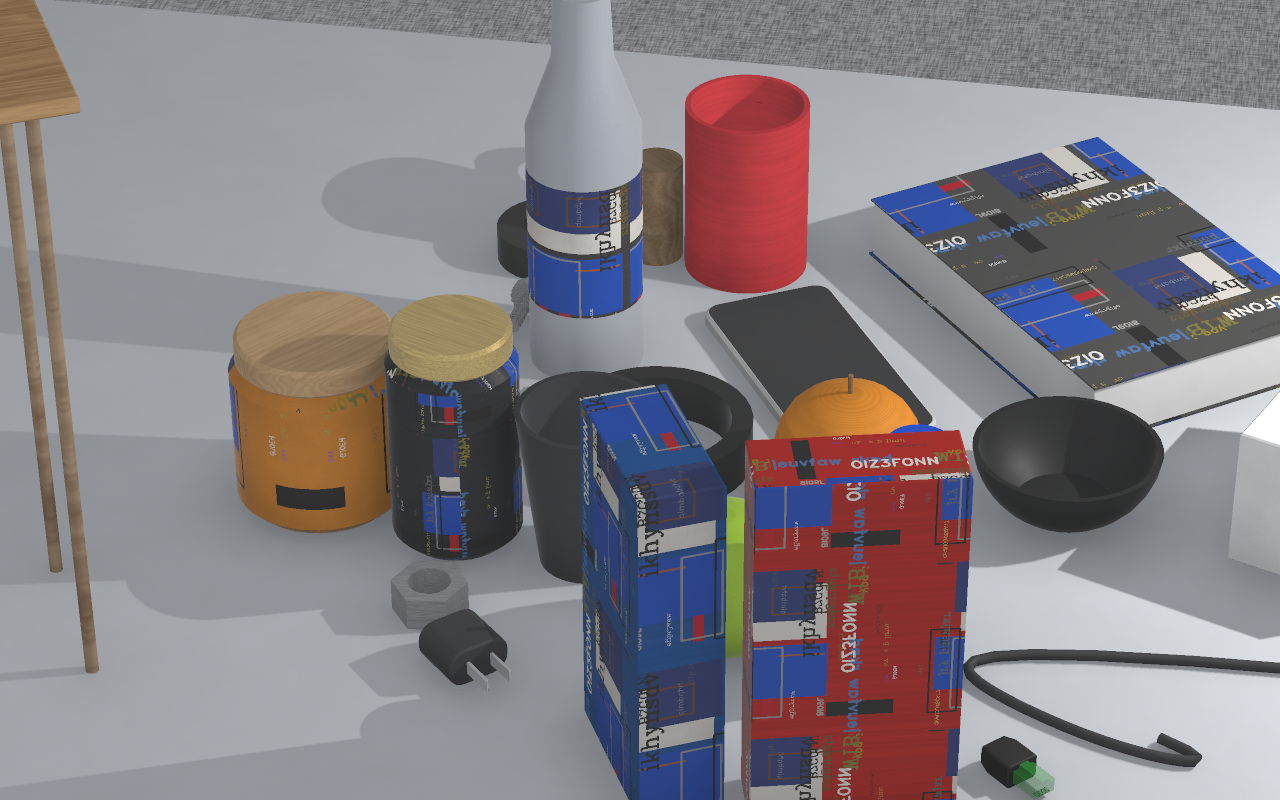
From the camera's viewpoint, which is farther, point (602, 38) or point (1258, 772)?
point (602, 38)

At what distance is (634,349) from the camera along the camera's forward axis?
1.897 m

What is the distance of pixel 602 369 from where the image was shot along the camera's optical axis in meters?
1.888

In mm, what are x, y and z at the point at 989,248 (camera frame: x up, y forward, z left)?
(81, 1937, -188)

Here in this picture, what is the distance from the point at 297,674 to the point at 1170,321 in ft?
1.655

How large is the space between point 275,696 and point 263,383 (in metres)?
0.160

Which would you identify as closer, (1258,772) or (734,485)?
(1258,772)

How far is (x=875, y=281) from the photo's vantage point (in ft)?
6.486

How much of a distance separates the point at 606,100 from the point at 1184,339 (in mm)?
324

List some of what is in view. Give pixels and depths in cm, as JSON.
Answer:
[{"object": "box", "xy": [854, 616], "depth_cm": 152.5}, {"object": "jar", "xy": [453, 427], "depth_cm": 170.8}]

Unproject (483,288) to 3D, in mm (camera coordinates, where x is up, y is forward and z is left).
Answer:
(61, 1973, 86)

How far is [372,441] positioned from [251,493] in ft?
0.229

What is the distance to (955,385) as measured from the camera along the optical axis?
74.33 inches

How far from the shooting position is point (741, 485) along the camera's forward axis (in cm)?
181.1

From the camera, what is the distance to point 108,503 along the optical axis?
5.907ft

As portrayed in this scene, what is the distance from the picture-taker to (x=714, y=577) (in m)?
1.529

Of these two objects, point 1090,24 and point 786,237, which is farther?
point 1090,24

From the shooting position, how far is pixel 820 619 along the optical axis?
152.4 cm
